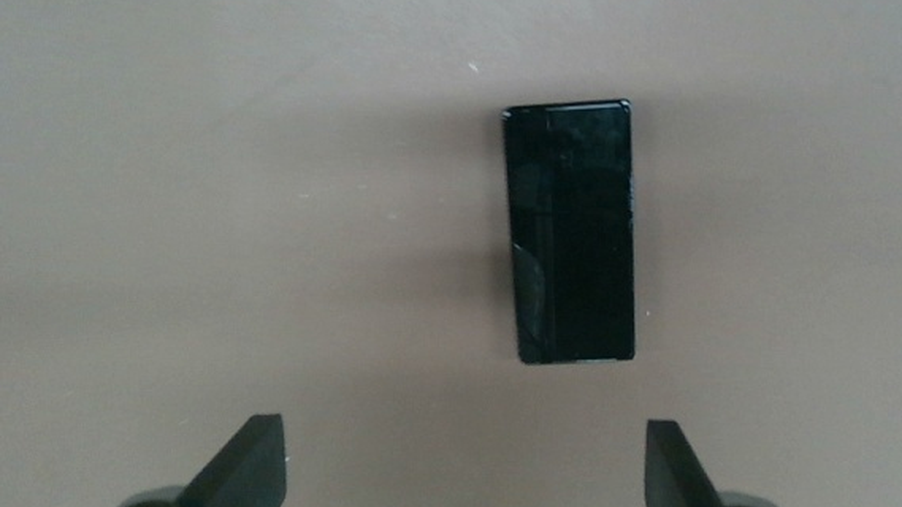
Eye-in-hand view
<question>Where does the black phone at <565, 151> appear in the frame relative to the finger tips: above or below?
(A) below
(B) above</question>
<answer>(B) above</answer>
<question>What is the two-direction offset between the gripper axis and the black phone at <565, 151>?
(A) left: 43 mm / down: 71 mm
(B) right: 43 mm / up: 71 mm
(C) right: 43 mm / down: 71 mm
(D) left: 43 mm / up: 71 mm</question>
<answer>(B) right: 43 mm / up: 71 mm</answer>
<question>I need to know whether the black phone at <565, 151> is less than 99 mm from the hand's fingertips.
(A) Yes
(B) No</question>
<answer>(B) No</answer>
